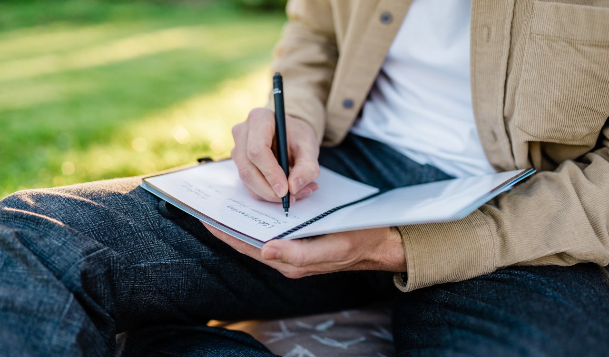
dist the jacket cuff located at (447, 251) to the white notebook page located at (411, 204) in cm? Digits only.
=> 6.6
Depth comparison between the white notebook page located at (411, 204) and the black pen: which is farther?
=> black pen
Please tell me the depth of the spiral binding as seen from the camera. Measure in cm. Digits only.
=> 60.5
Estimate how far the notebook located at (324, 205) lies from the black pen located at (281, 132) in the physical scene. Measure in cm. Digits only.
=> 8.8
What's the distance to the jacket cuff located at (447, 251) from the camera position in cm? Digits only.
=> 58.4
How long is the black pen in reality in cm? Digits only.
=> 14.8
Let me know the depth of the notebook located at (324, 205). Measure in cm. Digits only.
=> 64.2
